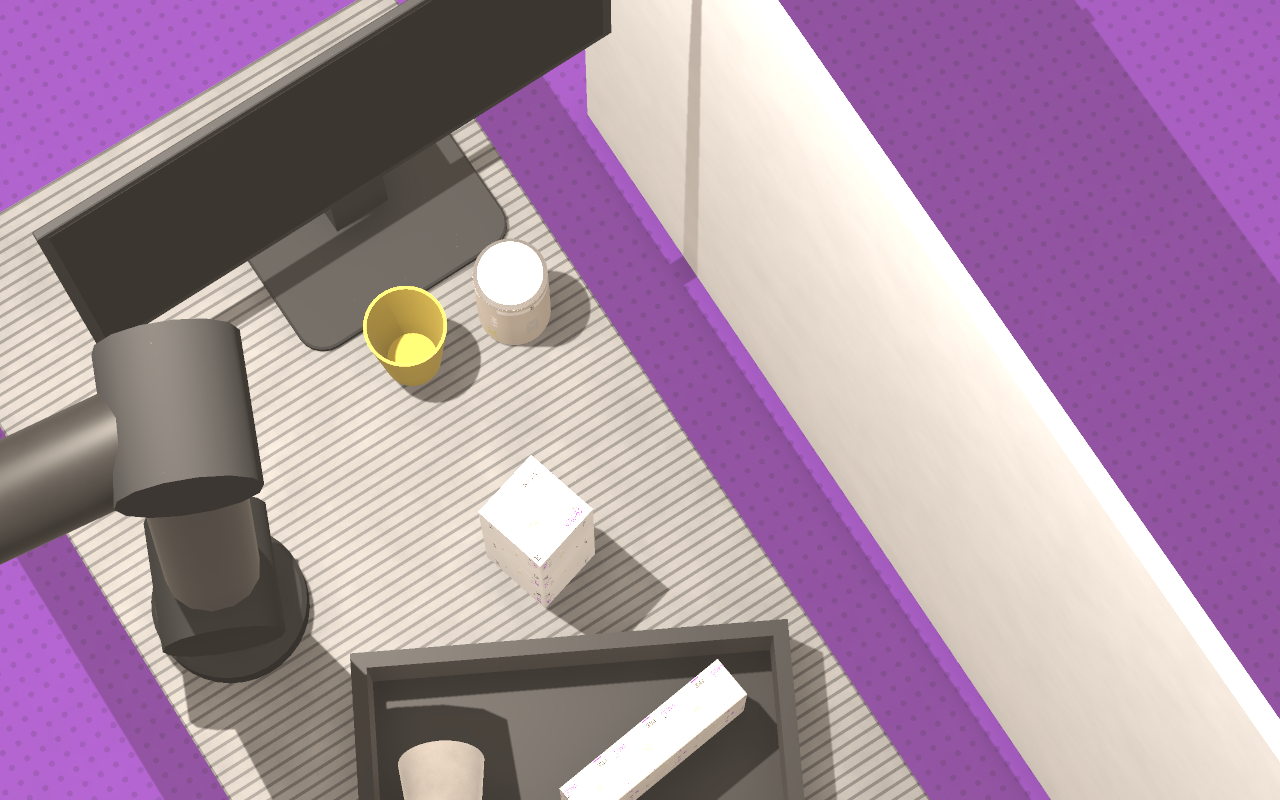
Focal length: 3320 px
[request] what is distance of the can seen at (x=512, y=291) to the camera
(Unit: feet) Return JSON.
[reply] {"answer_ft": 10}
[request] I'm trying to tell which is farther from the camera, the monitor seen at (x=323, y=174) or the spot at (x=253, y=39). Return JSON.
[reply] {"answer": "spot at (x=253, y=39)"}
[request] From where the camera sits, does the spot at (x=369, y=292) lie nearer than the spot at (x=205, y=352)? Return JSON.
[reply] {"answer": false}
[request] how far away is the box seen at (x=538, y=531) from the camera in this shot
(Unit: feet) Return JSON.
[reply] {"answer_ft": 9}
